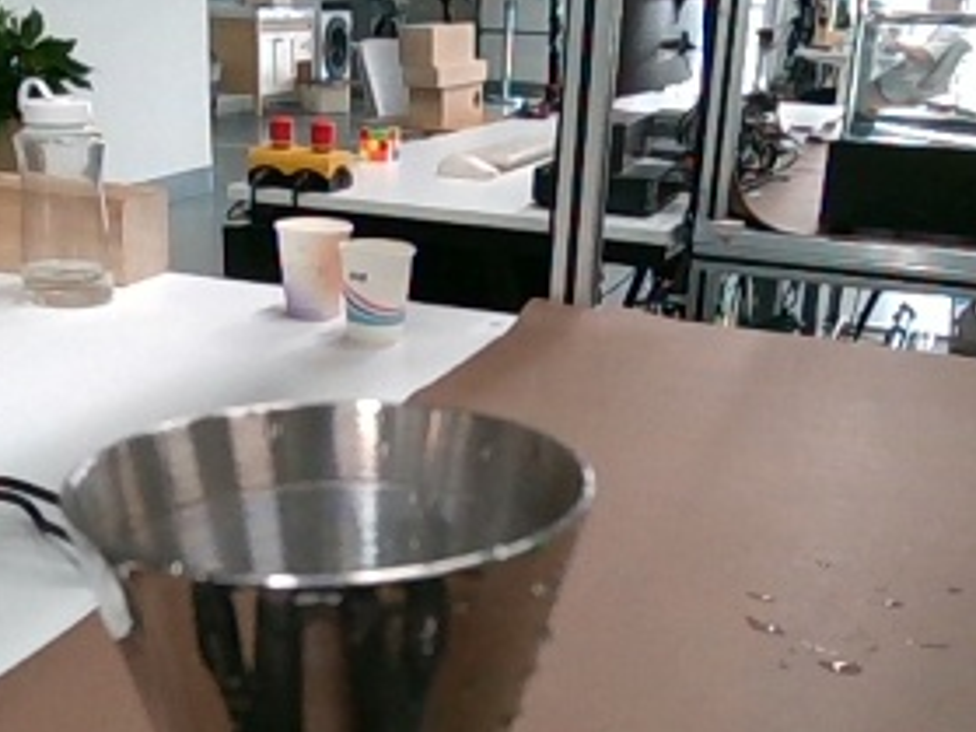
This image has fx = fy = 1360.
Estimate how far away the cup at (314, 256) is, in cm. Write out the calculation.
Real size: about 9.7 cm
Opposite edges: (314, 218), (314, 320)
Size in the image = 320 - 218 = 102 px
Distance = focal length * real size / size in the image = 1360 * 9.7 / 102 = 129.3 cm
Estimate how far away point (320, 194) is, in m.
2.070
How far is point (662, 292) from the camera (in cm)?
191.6
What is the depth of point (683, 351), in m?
1.212
